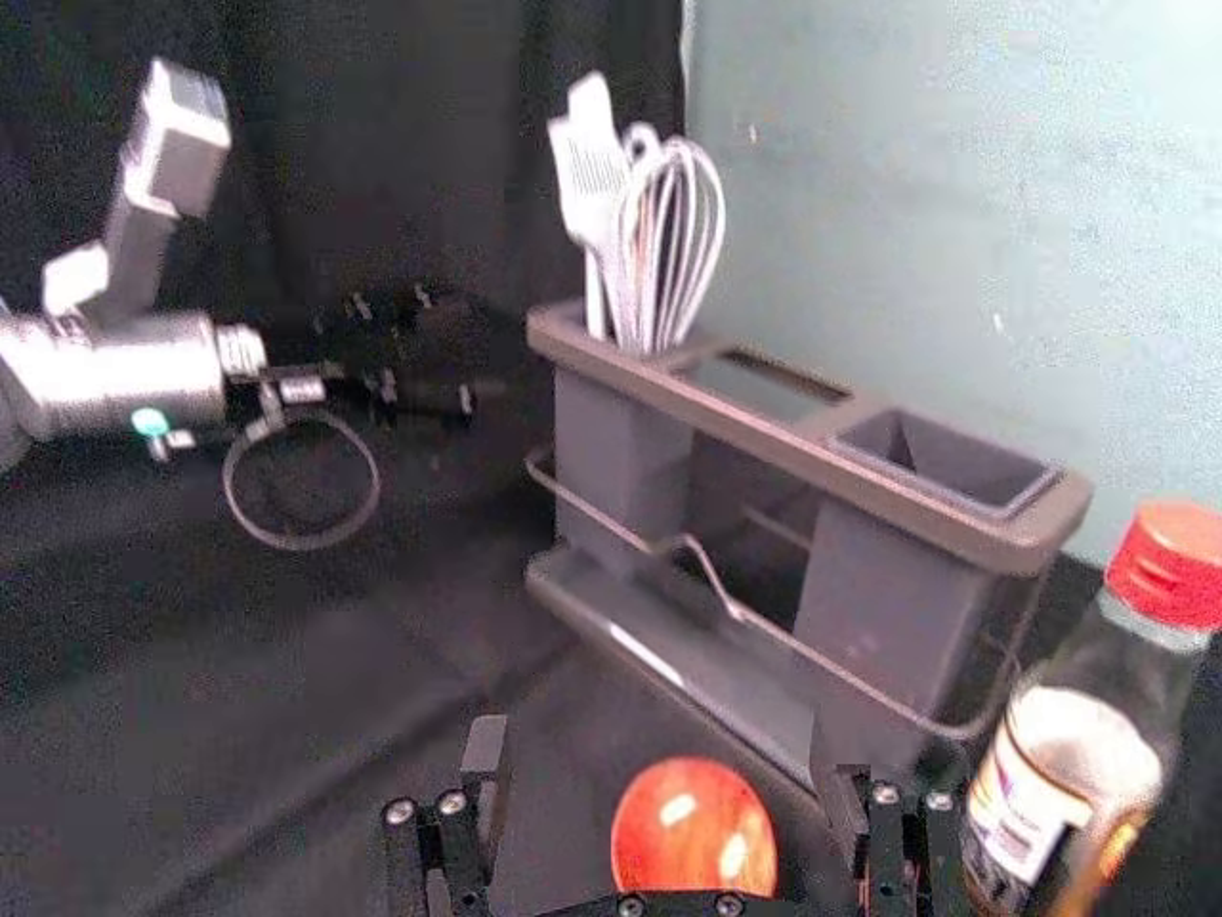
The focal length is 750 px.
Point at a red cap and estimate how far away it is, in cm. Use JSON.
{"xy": [1165, 572], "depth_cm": 20.1}
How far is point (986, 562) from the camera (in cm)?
22.2
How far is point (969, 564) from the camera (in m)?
0.236
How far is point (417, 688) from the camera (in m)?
0.367
